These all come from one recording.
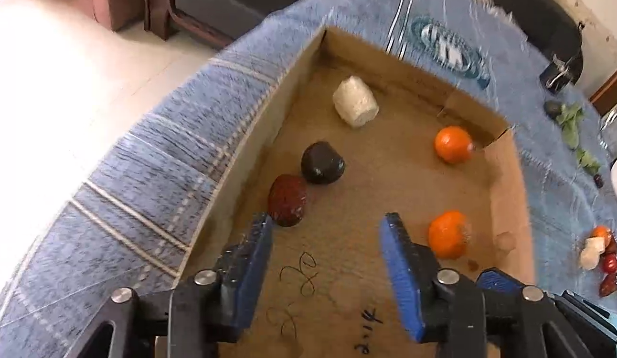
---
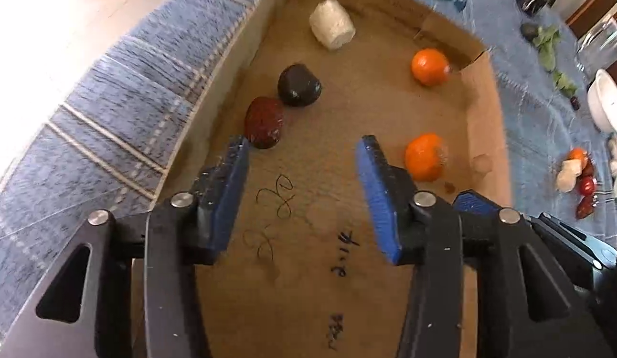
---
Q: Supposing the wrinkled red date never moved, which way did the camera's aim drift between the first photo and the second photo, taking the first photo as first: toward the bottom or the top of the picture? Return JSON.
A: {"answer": "the bottom"}
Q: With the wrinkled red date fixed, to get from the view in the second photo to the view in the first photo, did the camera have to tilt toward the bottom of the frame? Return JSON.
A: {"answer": "no"}
